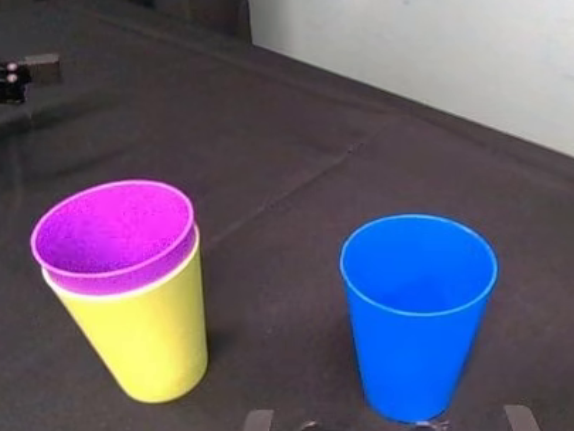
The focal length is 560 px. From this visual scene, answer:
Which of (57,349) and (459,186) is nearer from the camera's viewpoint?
(57,349)

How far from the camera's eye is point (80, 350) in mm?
307

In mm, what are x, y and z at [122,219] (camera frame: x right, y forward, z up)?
(-75, 268, -2)

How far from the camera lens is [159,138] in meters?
0.492

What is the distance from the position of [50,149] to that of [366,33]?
550 mm

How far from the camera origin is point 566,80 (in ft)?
2.171

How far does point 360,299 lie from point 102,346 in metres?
0.114

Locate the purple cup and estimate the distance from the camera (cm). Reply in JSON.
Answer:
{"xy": [114, 231], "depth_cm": 26.8}

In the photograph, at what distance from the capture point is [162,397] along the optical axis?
27.2 centimetres

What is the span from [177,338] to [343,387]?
0.085 m

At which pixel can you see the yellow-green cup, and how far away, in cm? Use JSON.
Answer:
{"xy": [150, 339], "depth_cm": 24.1}

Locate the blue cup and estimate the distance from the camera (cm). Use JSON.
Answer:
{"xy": [417, 315], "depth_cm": 19.9}

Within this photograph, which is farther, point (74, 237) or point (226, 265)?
point (226, 265)

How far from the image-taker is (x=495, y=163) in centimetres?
42.6

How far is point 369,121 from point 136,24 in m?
0.381

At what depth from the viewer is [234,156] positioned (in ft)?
1.507

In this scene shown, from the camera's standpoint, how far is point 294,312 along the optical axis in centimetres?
31.7

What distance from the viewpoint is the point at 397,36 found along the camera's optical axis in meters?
0.829

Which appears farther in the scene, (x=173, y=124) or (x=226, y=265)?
(x=173, y=124)

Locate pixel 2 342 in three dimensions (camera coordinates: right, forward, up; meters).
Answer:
(-0.153, 0.316, -0.069)
